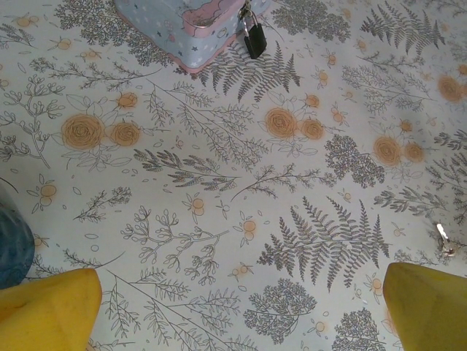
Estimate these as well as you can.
planar gripper move to the padlock (mm; use signs: + is right and down)	[+21, -70]
fingertip plane to the padlock (mm)	314
